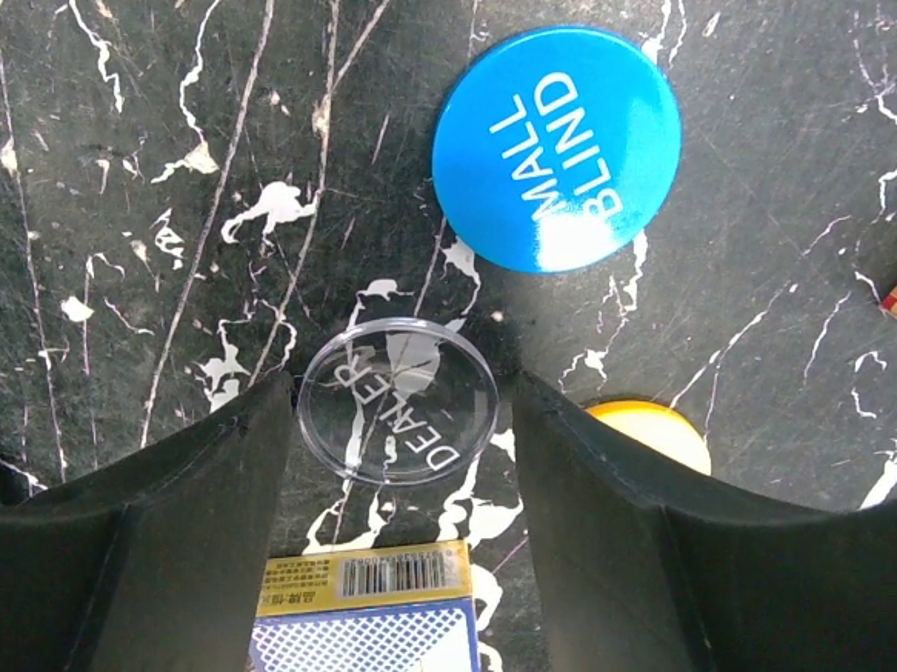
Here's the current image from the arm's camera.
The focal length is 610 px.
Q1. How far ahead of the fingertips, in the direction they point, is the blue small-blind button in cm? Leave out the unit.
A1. 2.0

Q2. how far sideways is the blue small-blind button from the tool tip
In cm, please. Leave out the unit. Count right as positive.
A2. 3.1

